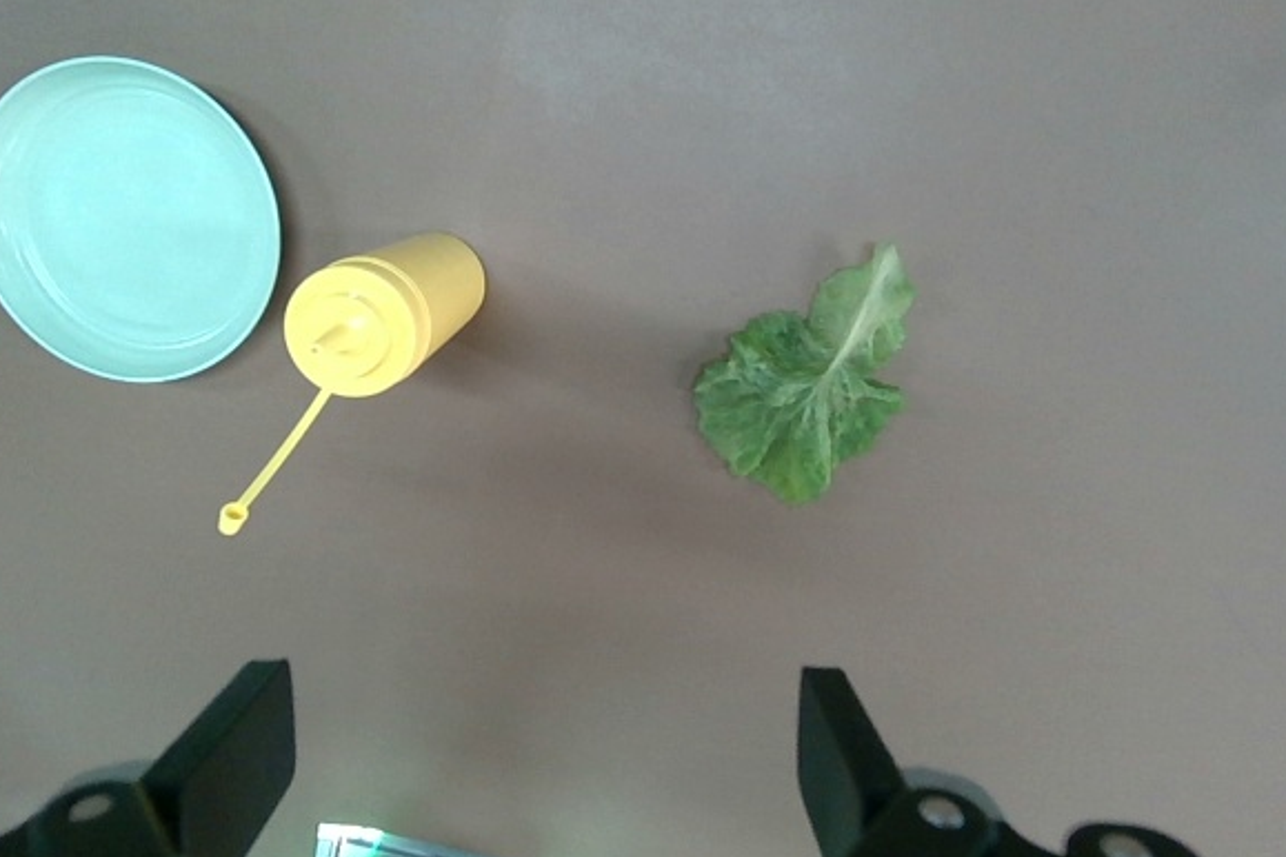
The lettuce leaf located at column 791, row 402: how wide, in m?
0.103 meters
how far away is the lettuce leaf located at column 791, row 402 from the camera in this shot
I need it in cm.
53.9 centimeters
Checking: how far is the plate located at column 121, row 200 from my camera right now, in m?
0.543 meters
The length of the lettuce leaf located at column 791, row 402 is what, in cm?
15.9 centimeters
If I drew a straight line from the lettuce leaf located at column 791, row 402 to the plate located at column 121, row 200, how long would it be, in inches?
17.5 inches
